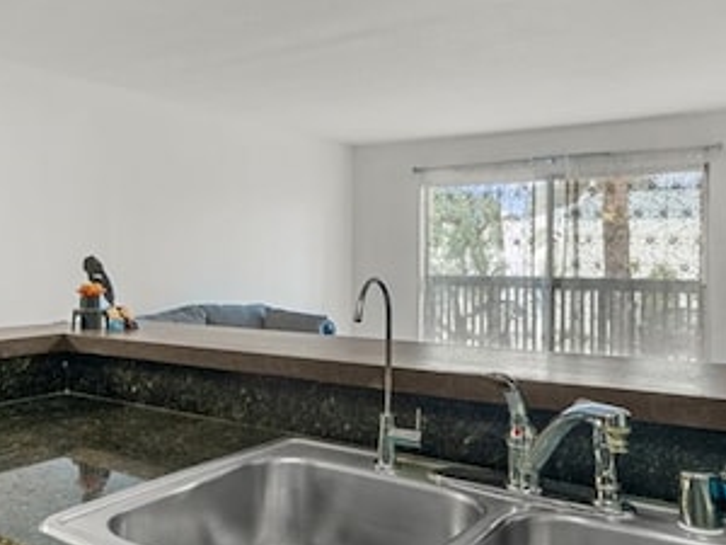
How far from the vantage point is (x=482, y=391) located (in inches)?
51.6

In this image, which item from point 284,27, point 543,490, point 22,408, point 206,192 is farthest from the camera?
point 206,192

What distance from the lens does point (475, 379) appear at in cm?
131

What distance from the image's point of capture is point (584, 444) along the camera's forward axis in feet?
4.13

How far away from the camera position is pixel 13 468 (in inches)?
47.1

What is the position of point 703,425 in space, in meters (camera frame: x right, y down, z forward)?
(0.48, 0.22, 1.16)

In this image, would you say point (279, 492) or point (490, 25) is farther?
point (490, 25)

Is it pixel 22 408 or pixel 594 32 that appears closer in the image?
pixel 22 408

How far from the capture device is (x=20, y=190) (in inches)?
164

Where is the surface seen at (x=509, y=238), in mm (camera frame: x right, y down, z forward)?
(1275, -317, 6907)

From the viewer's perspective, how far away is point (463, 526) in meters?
1.16

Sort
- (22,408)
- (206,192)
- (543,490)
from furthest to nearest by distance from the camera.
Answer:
(206,192) > (22,408) > (543,490)

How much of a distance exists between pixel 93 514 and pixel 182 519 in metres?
0.20

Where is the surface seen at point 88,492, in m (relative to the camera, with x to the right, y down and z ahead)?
(-0.44, 0.35, 1.10)

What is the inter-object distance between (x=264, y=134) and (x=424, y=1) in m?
3.21

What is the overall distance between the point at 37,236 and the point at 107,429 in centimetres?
320

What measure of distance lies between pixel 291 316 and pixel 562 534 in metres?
4.87

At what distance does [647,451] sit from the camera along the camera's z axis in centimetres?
122

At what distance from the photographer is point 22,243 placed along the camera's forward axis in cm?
417

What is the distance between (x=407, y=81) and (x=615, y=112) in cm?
201

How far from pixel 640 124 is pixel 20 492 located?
6200 millimetres

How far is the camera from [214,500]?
48.8 inches

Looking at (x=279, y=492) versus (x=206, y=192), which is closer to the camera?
(x=279, y=492)
